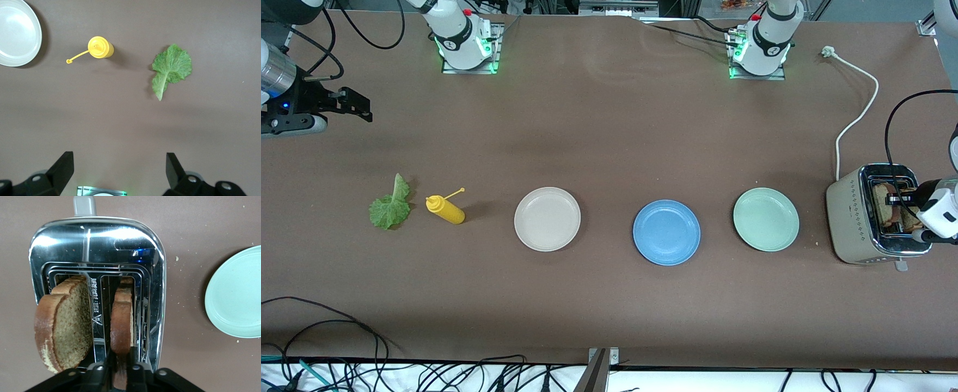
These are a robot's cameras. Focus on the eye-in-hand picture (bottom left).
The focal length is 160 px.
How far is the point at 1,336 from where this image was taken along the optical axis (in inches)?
17.83

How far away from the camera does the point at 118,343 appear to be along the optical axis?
0.141m

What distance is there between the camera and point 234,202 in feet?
0.925

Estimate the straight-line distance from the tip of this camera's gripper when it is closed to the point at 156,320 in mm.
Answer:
53

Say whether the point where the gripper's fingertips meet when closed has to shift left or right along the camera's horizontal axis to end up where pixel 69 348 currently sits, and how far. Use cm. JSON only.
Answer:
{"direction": "left", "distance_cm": 6.0}

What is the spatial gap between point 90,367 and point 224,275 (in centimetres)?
30.7

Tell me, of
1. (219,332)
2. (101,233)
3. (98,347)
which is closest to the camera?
(101,233)

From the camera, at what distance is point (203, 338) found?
388mm

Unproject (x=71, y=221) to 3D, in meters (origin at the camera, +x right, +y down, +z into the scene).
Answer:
(-0.058, -0.072, 0.153)

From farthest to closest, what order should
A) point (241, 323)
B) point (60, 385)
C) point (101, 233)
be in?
point (241, 323)
point (101, 233)
point (60, 385)

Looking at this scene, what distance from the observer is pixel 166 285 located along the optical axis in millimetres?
349

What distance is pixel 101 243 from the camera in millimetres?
153

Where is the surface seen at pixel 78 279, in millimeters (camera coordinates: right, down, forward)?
(-62, -19, 184)

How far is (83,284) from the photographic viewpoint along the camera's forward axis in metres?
0.187

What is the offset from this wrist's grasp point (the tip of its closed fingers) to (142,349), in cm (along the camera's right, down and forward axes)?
(2.3, 0.3, 2.9)

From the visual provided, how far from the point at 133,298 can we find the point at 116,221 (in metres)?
0.080

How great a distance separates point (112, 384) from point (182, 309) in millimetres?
272

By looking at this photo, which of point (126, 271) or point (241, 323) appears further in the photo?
point (241, 323)

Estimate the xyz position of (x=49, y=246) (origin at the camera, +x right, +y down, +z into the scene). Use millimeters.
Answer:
(-83, -50, 159)

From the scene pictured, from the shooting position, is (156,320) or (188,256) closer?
(156,320)

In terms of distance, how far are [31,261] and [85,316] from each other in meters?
0.087

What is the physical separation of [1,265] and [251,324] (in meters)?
0.592

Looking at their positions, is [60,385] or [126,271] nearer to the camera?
[60,385]

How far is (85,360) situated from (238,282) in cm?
32.5

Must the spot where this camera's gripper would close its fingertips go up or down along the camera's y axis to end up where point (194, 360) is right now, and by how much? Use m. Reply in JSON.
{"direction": "down", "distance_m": 0.108}

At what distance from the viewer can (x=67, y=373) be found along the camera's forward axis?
10.8cm

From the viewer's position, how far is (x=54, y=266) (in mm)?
167
